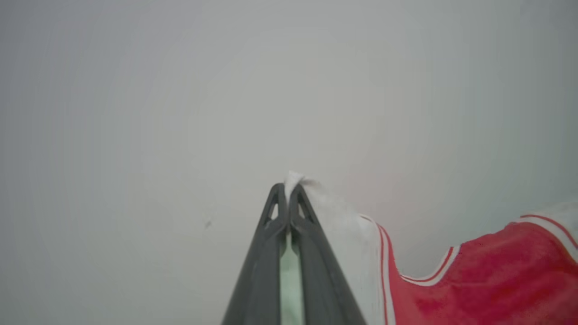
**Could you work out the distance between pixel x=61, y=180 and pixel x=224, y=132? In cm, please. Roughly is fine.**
23 centimetres

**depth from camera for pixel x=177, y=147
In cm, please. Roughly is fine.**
31 centimetres

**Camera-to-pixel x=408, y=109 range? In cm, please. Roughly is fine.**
38 centimetres

